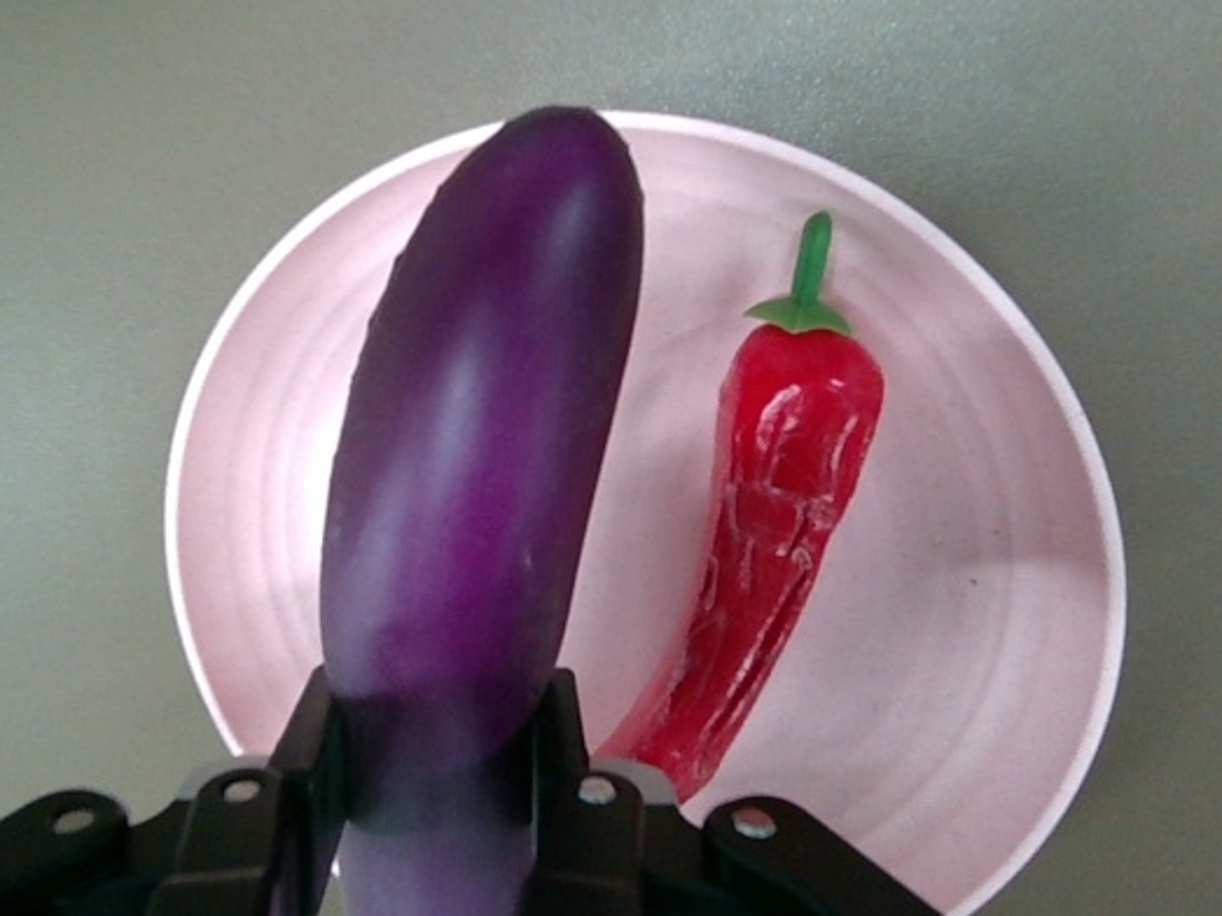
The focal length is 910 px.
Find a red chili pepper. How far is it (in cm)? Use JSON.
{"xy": [769, 508], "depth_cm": 17.4}
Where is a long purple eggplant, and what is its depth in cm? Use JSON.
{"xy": [477, 482], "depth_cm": 11.7}
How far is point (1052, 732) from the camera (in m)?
0.175
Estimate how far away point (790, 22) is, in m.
0.178
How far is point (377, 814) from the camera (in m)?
0.134
